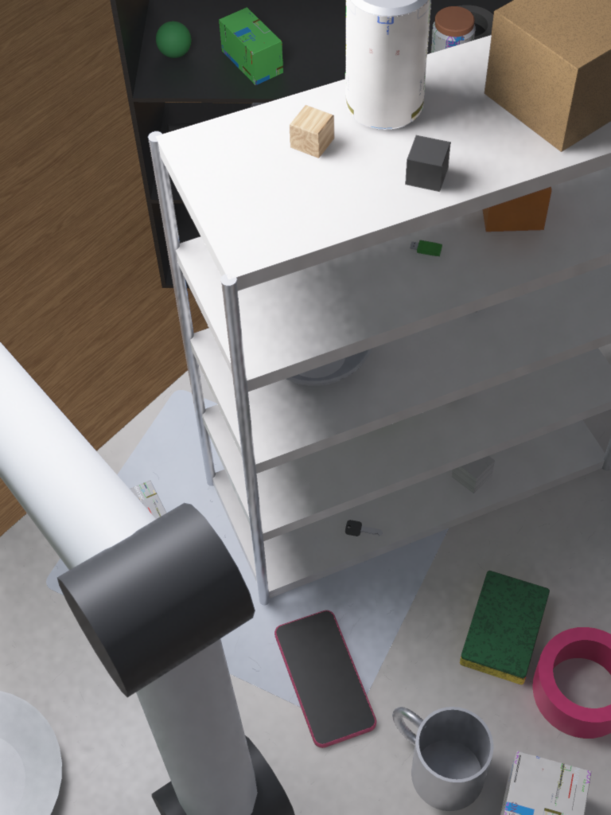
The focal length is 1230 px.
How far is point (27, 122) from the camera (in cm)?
303.6
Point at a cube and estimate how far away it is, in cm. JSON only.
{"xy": [312, 131], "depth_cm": 99.0}
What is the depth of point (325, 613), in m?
1.376
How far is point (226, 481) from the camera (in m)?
1.467
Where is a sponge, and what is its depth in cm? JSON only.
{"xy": [504, 627], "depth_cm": 134.4}
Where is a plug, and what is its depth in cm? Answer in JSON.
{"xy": [427, 247], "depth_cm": 112.6}
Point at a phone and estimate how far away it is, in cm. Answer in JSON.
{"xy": [324, 679], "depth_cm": 133.1}
